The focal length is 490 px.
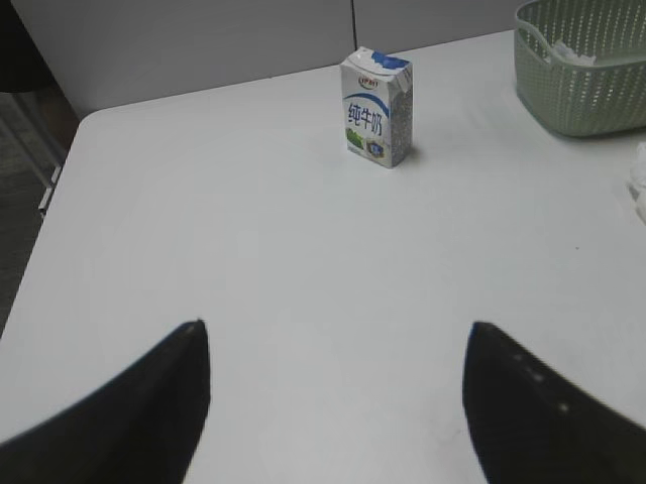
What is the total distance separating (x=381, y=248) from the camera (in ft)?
1.449

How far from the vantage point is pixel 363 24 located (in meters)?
0.649

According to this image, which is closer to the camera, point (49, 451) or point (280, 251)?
point (49, 451)

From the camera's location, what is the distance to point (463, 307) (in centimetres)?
38.9

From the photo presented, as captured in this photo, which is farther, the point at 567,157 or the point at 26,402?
the point at 567,157

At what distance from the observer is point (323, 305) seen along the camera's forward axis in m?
0.408

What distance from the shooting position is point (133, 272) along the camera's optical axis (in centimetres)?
45.2

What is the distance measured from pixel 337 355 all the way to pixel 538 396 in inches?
11.82

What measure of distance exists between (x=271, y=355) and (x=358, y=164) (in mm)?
234

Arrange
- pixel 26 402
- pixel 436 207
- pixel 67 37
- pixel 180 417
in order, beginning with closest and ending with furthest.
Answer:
pixel 180 417
pixel 26 402
pixel 436 207
pixel 67 37

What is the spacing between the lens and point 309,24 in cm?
63.7

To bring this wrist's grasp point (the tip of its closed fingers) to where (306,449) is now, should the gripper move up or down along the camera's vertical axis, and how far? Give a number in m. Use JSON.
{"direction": "down", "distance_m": 0.114}

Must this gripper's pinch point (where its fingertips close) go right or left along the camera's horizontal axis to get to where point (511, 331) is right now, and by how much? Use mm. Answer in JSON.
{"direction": "right", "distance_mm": 134}

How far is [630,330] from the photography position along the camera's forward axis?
35.8cm

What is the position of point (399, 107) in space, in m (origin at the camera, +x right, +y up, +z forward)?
(0.068, 0.114, 0.469)

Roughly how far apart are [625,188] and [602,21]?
217 millimetres

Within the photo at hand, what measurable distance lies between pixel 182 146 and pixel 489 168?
343 millimetres

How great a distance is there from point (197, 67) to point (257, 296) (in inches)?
14.42

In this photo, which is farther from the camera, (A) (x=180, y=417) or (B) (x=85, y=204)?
(B) (x=85, y=204)

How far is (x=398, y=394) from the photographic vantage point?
0.347 m

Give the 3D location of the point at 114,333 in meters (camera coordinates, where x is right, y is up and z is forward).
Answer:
(-0.174, -0.086, 0.410)

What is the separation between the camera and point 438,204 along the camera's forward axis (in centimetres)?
47.0

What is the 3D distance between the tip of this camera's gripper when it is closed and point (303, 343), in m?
0.272

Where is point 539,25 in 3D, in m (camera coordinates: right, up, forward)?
(0.230, 0.220, 0.541)

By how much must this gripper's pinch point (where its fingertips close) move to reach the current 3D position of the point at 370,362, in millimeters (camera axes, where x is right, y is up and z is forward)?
(30, -67, 247)

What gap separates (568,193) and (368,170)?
190 mm

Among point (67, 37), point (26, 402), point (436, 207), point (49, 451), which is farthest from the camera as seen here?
point (67, 37)
